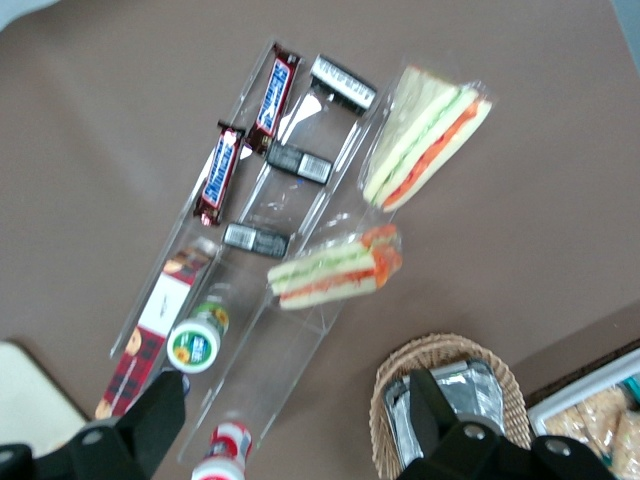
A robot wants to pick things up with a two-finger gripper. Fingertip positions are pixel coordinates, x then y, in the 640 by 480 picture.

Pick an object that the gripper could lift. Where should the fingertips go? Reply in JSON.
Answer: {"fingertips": [[292, 185], [307, 143]]}

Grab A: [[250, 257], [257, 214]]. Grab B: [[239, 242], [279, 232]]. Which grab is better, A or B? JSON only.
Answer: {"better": "A", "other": "too_narrow"}

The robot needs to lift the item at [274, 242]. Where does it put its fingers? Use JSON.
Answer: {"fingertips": [[254, 257], [264, 217]]}

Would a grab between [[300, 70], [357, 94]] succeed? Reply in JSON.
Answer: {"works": false, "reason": "finger_hits_object"}

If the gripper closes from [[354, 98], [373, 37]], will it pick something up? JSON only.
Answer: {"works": false, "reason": "finger_hits_object"}

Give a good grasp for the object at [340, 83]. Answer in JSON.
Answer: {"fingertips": [[330, 110], [354, 68]]}

